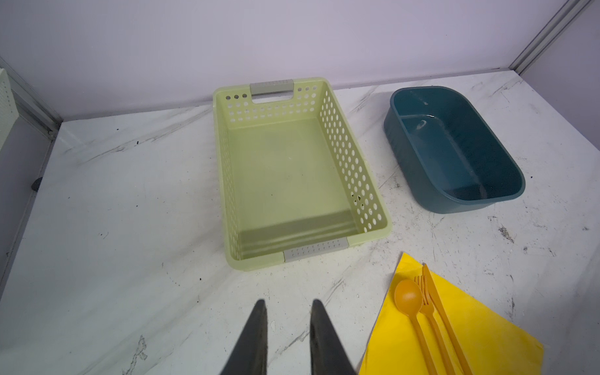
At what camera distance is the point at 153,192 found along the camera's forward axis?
364 mm

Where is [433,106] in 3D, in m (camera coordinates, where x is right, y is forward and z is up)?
(0.284, 0.487, 0.163)

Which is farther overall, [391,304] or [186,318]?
[391,304]

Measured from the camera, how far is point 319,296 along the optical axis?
1.030 ft

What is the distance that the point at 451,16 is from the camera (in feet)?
1.641

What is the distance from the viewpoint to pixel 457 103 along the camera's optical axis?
0.460 metres

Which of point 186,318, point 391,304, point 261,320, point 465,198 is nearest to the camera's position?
point 261,320

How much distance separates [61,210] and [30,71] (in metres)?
0.251

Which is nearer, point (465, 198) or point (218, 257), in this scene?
point (218, 257)

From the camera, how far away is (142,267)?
31.0cm

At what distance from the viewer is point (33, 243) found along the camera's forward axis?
12.20 inches

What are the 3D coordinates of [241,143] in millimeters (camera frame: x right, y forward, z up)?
(-116, 427, 81)

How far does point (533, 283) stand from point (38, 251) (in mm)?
740

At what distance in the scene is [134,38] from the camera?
375mm

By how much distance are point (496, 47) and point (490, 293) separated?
0.605 meters

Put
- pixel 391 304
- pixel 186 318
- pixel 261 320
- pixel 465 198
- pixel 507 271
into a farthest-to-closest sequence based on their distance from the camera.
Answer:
pixel 465 198 → pixel 507 271 → pixel 391 304 → pixel 186 318 → pixel 261 320

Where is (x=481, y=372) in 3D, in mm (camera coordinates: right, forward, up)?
(228, 289, -217)

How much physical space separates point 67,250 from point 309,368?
1.231 feet

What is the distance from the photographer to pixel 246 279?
31.5 cm

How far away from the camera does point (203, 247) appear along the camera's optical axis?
0.330 metres

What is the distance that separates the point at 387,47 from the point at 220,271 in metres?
0.561

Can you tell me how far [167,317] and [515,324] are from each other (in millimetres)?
475

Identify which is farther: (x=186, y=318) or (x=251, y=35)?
(x=251, y=35)
